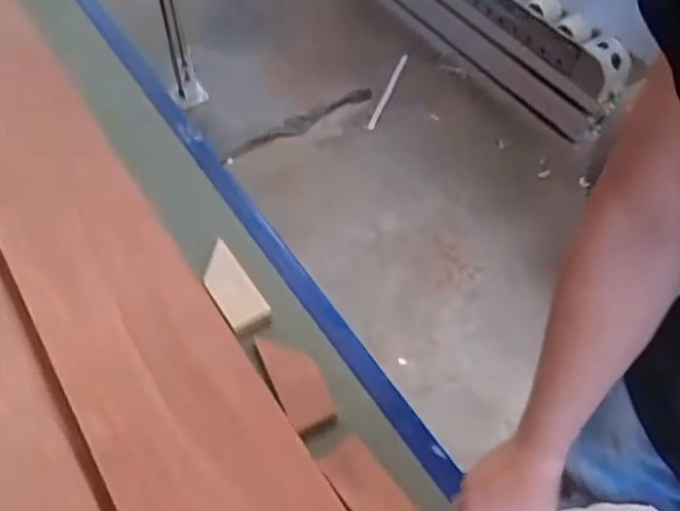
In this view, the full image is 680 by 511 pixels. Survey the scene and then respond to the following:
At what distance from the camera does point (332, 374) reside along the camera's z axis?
0.682 meters

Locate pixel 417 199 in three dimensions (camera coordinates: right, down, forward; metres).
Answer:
(0.248, -0.180, 1.817)

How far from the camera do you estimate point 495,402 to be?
1.306 meters

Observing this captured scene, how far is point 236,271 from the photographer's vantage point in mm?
750

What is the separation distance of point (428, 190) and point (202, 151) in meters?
1.017

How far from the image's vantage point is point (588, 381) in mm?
443

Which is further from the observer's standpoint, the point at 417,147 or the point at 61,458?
the point at 417,147

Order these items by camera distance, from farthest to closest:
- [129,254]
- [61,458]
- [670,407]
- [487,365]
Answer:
[487,365], [129,254], [61,458], [670,407]

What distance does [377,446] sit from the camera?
0.639 metres

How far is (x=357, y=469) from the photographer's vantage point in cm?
62.0

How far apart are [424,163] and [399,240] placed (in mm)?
347

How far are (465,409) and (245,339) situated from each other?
0.747 meters

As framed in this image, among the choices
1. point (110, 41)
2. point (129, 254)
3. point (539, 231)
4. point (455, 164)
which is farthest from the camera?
point (455, 164)

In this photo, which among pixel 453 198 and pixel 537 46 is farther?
pixel 453 198

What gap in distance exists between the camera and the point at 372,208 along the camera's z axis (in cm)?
180.5

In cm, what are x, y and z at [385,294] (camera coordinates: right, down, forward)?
(11.8, 10.3, 147.5)

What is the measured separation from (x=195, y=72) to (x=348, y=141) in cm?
55.3

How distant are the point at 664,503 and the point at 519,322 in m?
0.903

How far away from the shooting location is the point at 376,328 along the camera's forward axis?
1.400 m

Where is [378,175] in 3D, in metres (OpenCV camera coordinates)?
(0.124, -0.259, 1.825)

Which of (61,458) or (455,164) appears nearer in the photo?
(61,458)

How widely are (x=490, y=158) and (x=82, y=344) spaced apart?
1458mm

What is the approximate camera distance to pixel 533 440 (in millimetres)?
484
